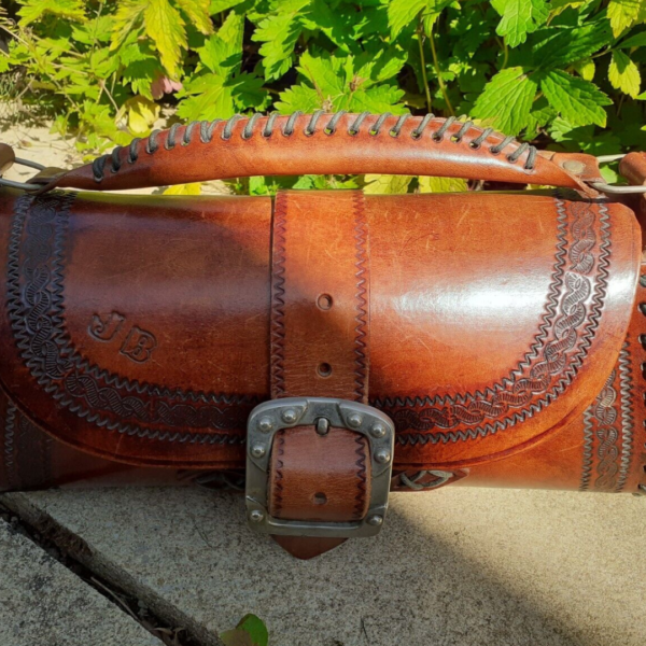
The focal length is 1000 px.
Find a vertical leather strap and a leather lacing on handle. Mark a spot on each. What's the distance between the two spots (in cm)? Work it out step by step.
Vertical leather strap: at (320, 359), depth ≈ 40.4 cm
Leather lacing on handle: at (308, 132), depth ≈ 42.5 cm
Difference across the image ≈ 9.5 cm
Depth difference = 42.5 − 40.4 = 2.1 cm
Distance = √(difference across the image² + depth difference²) = √(9.5² + 2.1²) = 9.7 cm
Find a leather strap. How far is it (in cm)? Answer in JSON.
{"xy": [328, 154], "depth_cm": 42.5}
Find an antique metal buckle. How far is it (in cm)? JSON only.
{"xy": [324, 423], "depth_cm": 40.5}
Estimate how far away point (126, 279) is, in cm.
41.0
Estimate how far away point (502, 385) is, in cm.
41.2
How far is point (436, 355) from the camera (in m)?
0.41
